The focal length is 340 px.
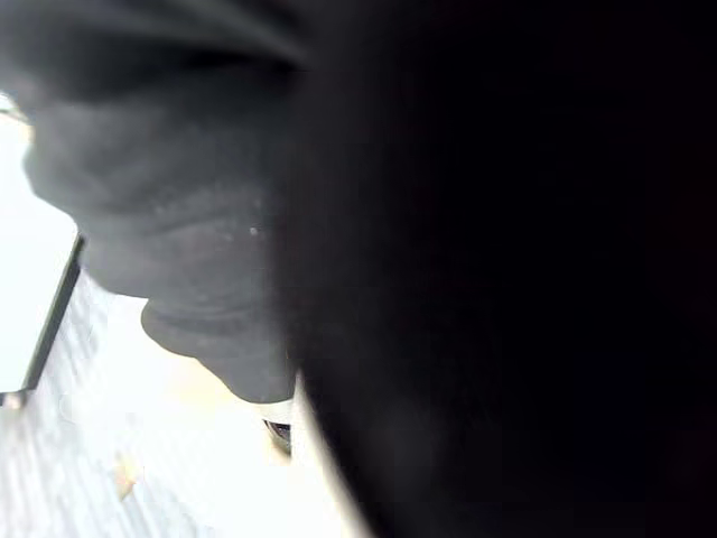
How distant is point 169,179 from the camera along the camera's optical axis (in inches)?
2.46

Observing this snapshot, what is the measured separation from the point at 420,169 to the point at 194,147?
42 mm

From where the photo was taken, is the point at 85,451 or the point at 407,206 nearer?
the point at 407,206

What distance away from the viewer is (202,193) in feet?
0.212

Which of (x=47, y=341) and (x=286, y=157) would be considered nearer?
(x=286, y=157)

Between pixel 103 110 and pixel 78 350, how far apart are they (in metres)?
1.464

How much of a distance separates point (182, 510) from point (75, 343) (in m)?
0.736

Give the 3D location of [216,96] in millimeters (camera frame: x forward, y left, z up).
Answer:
(57, 22, 31)

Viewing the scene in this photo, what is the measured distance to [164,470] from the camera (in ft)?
2.732

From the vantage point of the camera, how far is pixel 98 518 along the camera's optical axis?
1.033 metres

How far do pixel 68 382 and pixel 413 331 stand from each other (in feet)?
5.071

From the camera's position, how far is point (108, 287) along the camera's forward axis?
8.8 centimetres

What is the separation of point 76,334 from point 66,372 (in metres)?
0.147

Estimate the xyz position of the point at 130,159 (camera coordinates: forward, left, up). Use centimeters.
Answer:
(6.0, 3.9, 2.2)

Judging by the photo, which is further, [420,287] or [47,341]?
[47,341]

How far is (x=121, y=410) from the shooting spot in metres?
1.019

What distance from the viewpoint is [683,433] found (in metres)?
0.063

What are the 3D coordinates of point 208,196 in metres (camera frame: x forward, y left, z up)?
(0.065, 0.027, 0.017)

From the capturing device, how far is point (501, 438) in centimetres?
6.6

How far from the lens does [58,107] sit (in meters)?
0.055
